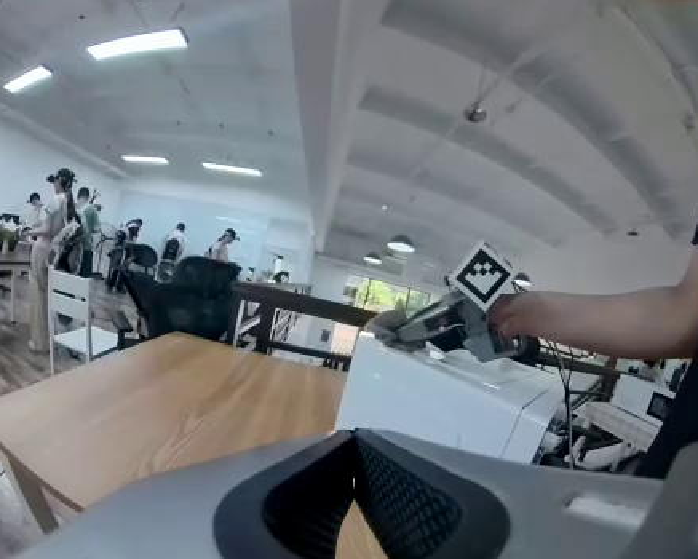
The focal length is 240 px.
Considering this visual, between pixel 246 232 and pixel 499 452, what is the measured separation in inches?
228.57

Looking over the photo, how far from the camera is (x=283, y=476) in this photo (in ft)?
0.194

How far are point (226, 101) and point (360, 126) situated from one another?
7.457 ft

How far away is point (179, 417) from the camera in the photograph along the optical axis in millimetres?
392

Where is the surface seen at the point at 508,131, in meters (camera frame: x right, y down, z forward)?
(2.119, -2.057, 2.689)

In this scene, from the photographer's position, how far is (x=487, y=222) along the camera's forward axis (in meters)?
4.961

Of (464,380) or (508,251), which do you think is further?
(508,251)

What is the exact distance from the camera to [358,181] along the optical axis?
16.314ft

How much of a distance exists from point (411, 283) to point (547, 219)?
3.323 meters

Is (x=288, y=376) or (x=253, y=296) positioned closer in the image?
(x=288, y=376)

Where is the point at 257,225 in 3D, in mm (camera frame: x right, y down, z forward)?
(-2064, -1243, 5326)

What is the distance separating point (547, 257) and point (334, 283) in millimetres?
5149

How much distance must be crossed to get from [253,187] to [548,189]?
19.178 feet

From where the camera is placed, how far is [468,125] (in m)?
2.852

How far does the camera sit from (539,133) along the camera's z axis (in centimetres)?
247.3

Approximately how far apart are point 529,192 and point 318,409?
4.911 meters

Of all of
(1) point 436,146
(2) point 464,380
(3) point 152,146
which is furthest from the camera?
(3) point 152,146

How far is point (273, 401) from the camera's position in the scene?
1.900 ft

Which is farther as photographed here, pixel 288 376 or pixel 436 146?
pixel 436 146

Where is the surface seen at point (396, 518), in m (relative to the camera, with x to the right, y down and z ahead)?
(0.017, 0.086, 0.062)

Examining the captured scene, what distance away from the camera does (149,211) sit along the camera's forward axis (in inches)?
182.91

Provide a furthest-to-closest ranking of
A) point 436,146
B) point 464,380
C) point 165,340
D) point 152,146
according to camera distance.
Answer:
1. point 152,146
2. point 436,146
3. point 165,340
4. point 464,380

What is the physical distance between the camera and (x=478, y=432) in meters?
0.210
